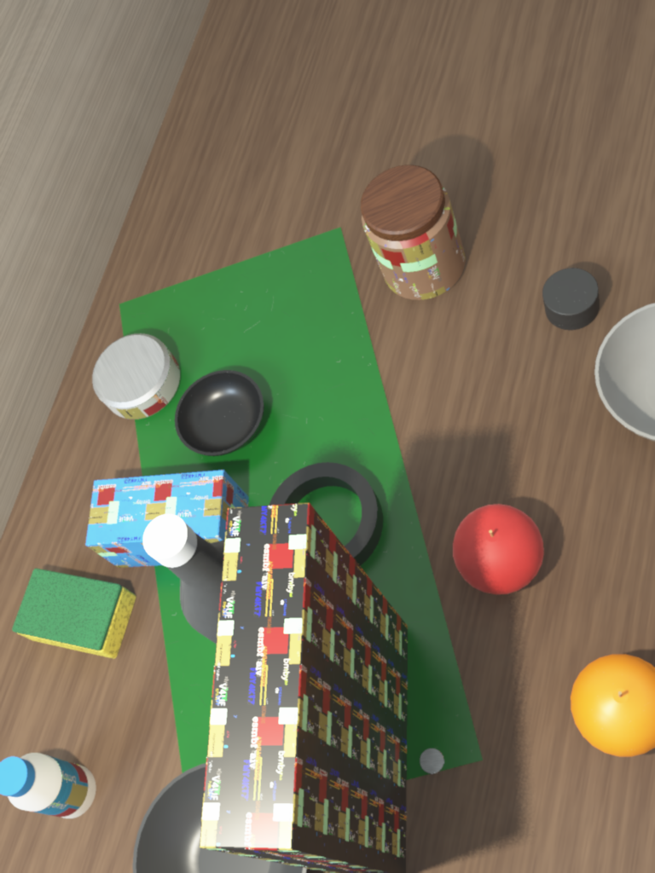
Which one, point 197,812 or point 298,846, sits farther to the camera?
point 197,812

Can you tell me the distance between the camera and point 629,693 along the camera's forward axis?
78.2cm

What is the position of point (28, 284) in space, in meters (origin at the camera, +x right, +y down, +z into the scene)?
(-0.389, -0.198, 1.384)

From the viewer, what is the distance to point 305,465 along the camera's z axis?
3.319ft

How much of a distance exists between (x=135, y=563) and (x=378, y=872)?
1.218 ft

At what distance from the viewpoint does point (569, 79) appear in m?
1.12

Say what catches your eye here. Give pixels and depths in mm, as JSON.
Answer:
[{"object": "can", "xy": [136, 376], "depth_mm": 1065}, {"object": "bottle", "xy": [47, 785], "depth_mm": 866}]

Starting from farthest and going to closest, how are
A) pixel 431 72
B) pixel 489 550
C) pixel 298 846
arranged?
pixel 431 72, pixel 489 550, pixel 298 846

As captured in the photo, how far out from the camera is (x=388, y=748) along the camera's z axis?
81.2 cm

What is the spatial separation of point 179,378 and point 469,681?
1.400ft

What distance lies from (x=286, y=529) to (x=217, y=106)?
742mm

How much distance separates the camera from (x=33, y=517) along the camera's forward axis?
3.518 ft

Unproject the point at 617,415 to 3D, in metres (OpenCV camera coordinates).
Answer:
(0.245, -0.018, 0.900)

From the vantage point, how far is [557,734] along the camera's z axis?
85.1cm

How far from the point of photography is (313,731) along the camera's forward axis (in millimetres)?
628

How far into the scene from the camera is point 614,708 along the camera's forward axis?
78.2 centimetres

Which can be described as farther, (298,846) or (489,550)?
(489,550)

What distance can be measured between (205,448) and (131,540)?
13.3 cm
